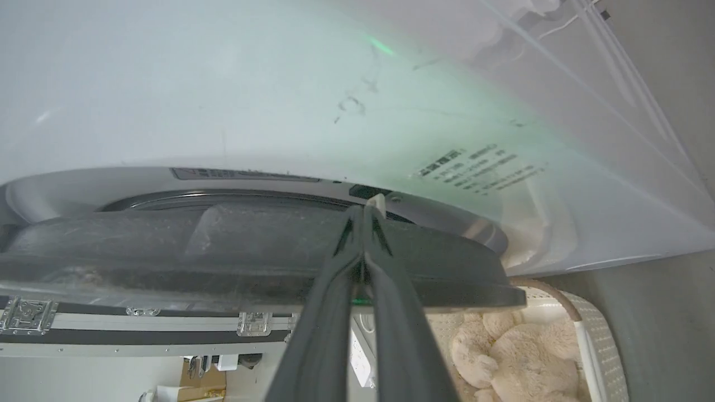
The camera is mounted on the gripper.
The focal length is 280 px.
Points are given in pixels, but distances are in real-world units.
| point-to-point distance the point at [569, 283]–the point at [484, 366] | 0.198 m. |
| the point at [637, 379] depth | 0.358 m. |
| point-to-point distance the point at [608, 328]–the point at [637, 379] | 0.079 m. |
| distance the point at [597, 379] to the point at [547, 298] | 0.134 m. |
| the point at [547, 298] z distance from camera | 0.402 m. |
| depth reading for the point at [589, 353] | 0.295 m. |
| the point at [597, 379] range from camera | 0.278 m. |
